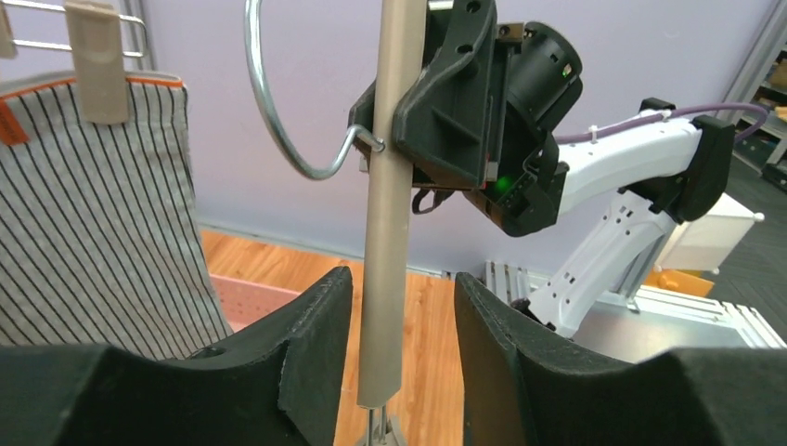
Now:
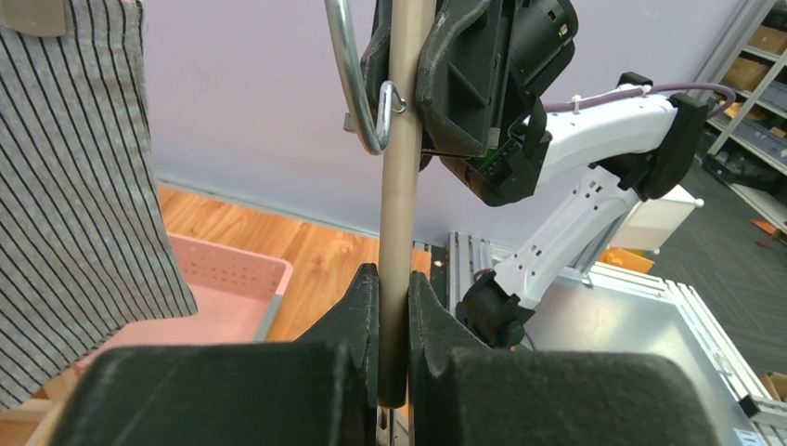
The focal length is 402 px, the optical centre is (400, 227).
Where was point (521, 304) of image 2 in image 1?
[557, 333]
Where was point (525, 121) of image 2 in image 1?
[539, 154]
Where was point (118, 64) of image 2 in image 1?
[168, 139]
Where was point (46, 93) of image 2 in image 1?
[113, 168]
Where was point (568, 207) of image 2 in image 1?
[599, 233]
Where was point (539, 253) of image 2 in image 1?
[573, 280]
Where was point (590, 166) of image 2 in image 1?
[619, 191]
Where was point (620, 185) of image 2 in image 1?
[652, 208]
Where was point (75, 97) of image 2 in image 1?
[135, 168]
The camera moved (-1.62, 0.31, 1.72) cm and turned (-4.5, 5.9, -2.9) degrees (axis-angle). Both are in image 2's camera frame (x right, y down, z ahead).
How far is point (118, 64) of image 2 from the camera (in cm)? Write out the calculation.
In image 1: (168, 139)
Lens distortion: small
Without the rotation = (168, 139) rotated by (4.5, -5.9, 2.9) degrees = (109, 84)
Shift in y = 84 - 64 = 20 px
Pixels from centre = 84 - 227 = -143 px
Depth = (focal length × move down - pixels from centre × move ahead) / shift = (402 × 0.31 - (-143) × 1.72) / 20 = (124.62 - (-245.96)) / 20 = 370.58 / 20 = 18.5 cm
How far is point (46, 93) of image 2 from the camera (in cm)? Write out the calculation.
In image 1: (113, 168)
Lens distortion: small
Without the rotation = (113, 168) rotated by (4.5, -5.9, 2.9) degrees = (44, 112)
Shift in y = 112 - 93 = 19 px
Pixels from centre = 112 - 227 = -115 px
Depth = (focal length × move down - pixels from centre × move ahead) / shift = (402 × 0.31 - (-115) × 1.72) / 19 = (124.62 - (-197.8)) / 19 = 322.42 / 19 = 17.0 cm
